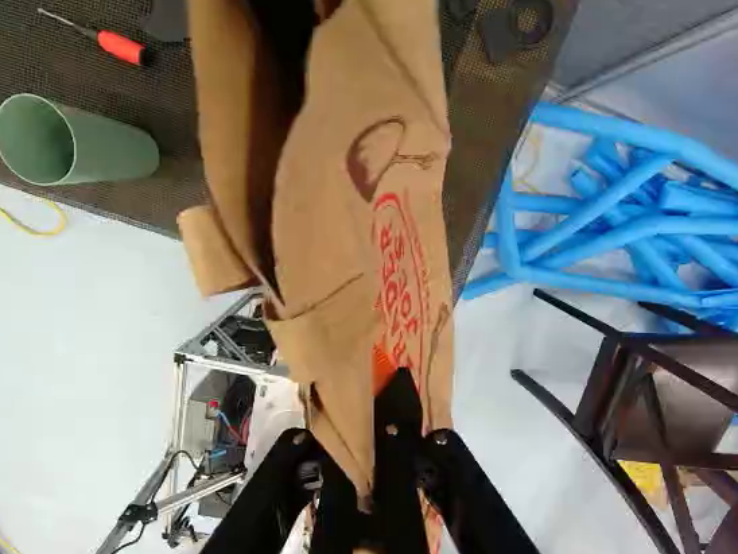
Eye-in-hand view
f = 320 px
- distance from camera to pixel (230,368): 65.8 cm
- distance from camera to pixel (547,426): 140.5 cm
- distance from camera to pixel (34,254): 114.5 cm
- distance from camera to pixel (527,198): 111.5 cm
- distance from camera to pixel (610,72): 81.0 cm
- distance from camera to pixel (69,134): 40.0 cm
